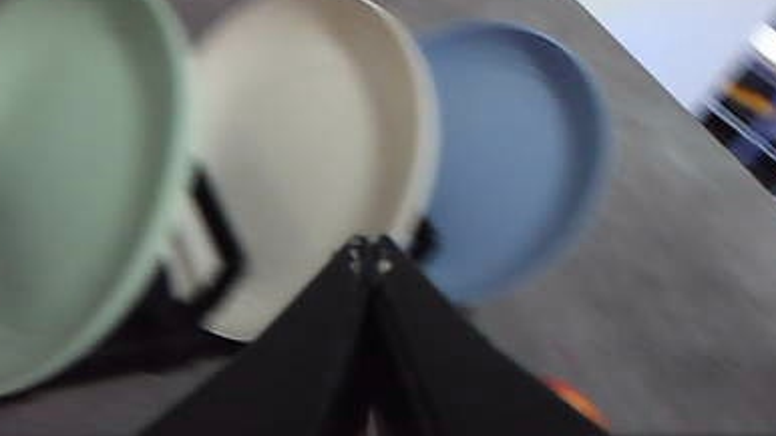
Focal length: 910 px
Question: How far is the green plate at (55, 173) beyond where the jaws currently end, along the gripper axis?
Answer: Estimated 283 millimetres.

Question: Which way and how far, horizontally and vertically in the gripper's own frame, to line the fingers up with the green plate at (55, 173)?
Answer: Shift 151 millimetres left and 123 millimetres down.

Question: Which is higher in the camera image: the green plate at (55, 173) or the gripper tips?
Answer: The green plate at (55, 173) is higher in the camera image.

